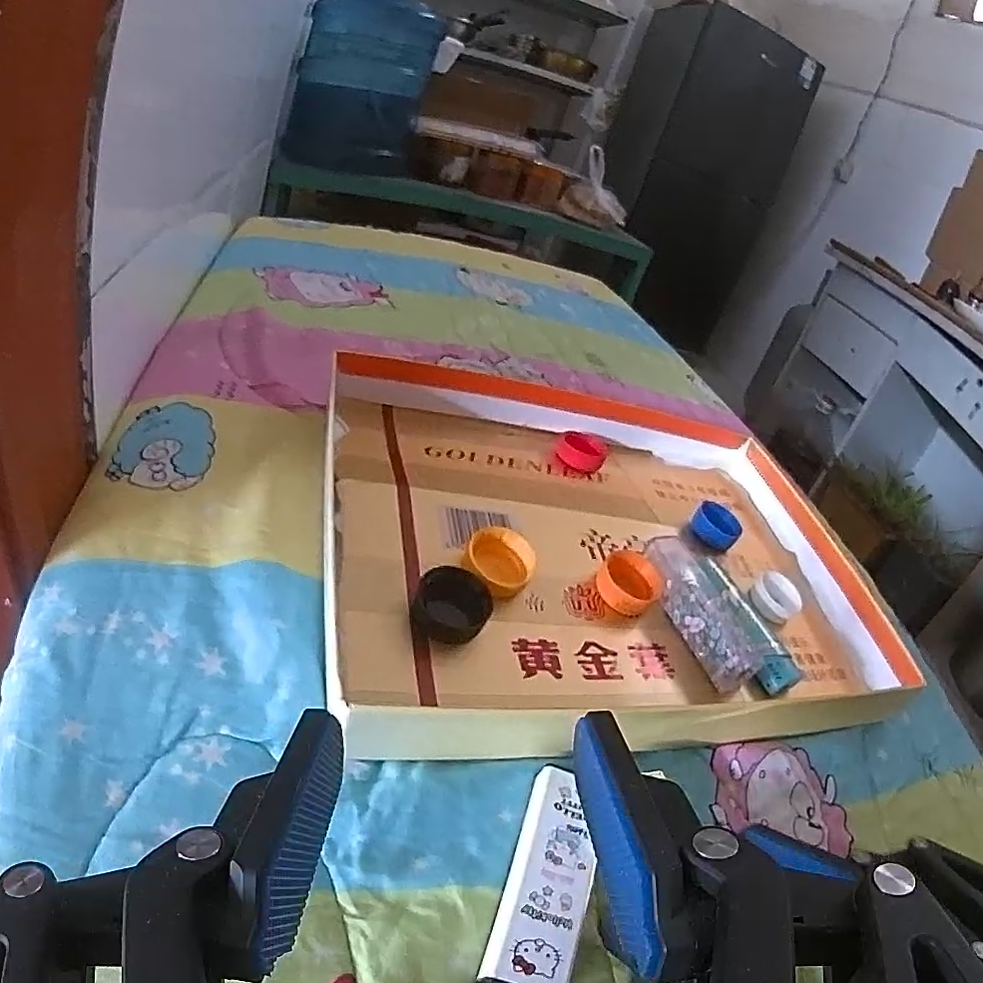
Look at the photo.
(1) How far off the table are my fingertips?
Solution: The drop is 6.8 centimeters.
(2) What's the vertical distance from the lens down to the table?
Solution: The camera is at 17.8 centimeters.
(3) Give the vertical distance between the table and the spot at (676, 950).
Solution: Its height is 11.3 centimeters.
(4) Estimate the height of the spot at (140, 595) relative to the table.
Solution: It's 0.0 centimeters up.
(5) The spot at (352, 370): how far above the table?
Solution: Its height is 2.3 centimeters.
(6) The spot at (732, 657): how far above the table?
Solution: Its height is 1.9 centimeters.
